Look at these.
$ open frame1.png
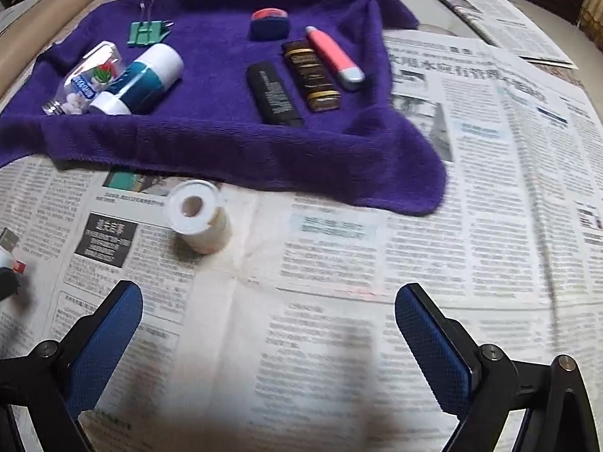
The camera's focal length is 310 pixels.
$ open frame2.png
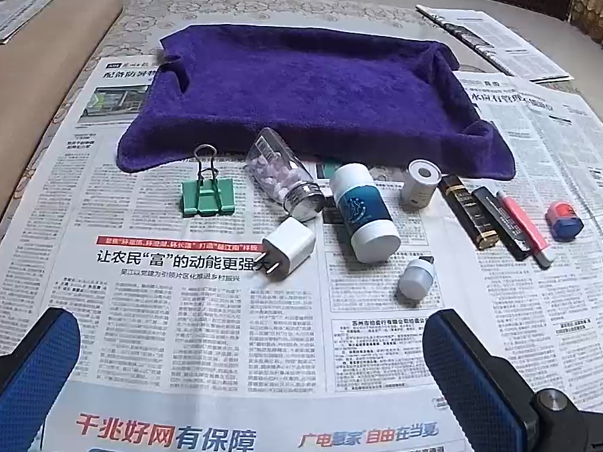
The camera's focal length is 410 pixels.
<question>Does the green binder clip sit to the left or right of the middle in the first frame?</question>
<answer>Left</answer>
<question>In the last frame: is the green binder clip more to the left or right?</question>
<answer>Left</answer>
